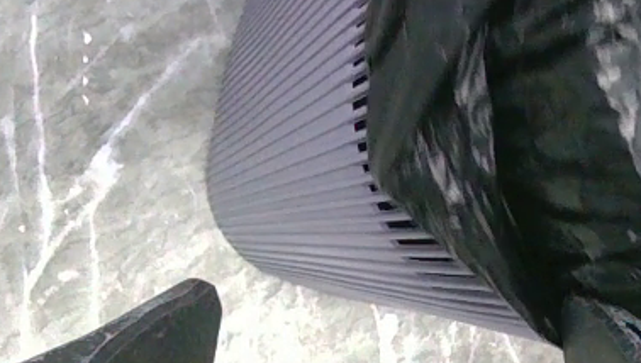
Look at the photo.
1. How far from the camera would you say the spot at x=228, y=151 is? In centimeters, please. Format: JSON
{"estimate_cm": 33.6}
2. The spot at x=129, y=190 is how far from the camera? In centimeters, please. Format: JSON
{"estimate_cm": 37.4}
3. Estimate the distance from the camera to the spot at x=138, y=206. In centimeters, please. Format: JSON
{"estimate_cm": 37.4}
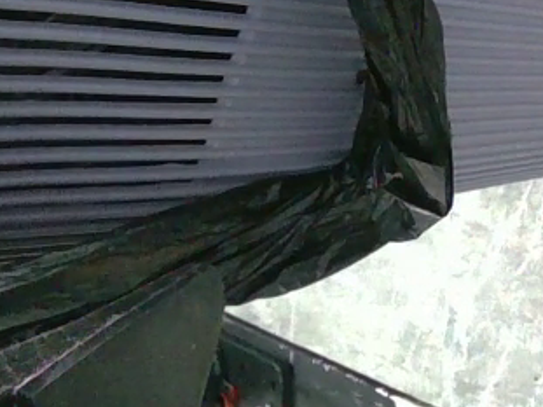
4. How far from the camera would you say the spot at x=517, y=161 is? In centimeters, please. Format: JSON
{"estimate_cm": 24.4}
5. The spot at x=135, y=283 is how far from the camera? In centimeters, please. Format: JSON
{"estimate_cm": 15.1}
6. Estimate the distance from the camera to the spot at x=315, y=393. In centimeters, please. Format: JSON
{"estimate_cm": 50.6}
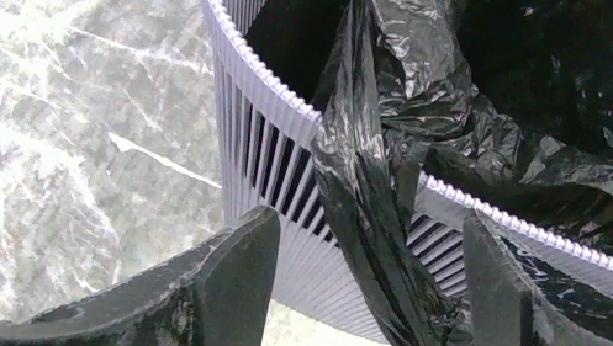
7. How far from the camera would you say the spot at x=210, y=225 is? In centimeters, please. Format: JSON
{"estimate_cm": 43.7}
8. The spot at x=427, y=49 is how far from the camera? In centimeters, please. Format: JSON
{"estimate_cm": 14.0}
9. Estimate the distance from the camera to the spot at x=165, y=33. In centimeters, please. Format: JSON
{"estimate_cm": 50.1}
